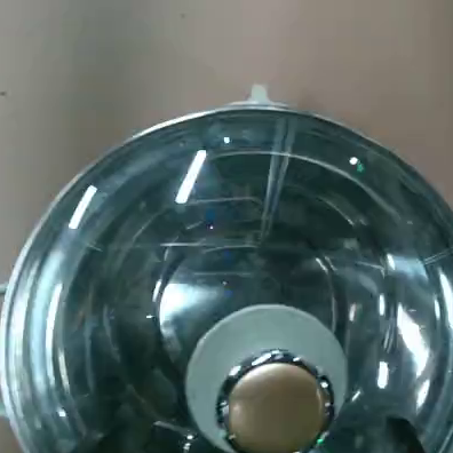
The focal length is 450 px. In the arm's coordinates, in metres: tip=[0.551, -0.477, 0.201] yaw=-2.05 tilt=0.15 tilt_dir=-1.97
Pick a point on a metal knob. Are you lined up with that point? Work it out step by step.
Metal knob: at (275, 405)
Spot straight below the gripper: (256, 417)
Gap right in the picture ≈ 0.008 m
Gap up in the picture ≈ 0.005 m
Picture right, in the arm's axes = (cos(yaw), sin(yaw)) = (cos(-2.05), sin(-2.05)) = (-0.461, -0.887)
Picture up, in the arm's axes = (-sin(yaw), cos(yaw)) = (0.887, -0.461)
Move = gap right * picture right + gap up * picture up = 0.008 * (-0.461, -0.887) + 0.005 * (0.887, -0.461) = (0.001, -0.009) m
New position = tip + move = (0.551, -0.477) + (0.001, -0.009) = (0.552, -0.486) m
Length of the move = sqrt(0.001^2 + (-0.009)^2) = 0.009 m
Lined up (within 0.02 m)? 0.009 < 0.02, so yes
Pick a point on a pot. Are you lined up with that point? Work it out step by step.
Pot: at (252, 280)
Spot straight below the gripper: (256, 417)
Gap right in the picture ≈ 0.004 m
Gap up in the picture ≈ 0.043 m
Picture right, in the arm's axes = (cos(yaw), sin(yaw)) = (cos(-2.05), sin(-2.05)) = (-0.461, -0.887)
Picture up, in the arm's axes = (-sin(yaw), cos(yaw)) = (0.887, -0.461)
Move = gap right * picture right + gap up * picture up = 0.004 * (-0.461, -0.887) + 0.043 * (0.887, -0.461) = (0.036, -0.023) m
New position = tip + move = (0.551, -0.477) + (0.036, -0.023) = (0.587, -0.500) m
Length of the move = sqrt(0.036^2 + (-0.023)^2) = 0.043 m
Lined up (within 0.02 m)? 0.043 >= 0.02, so no
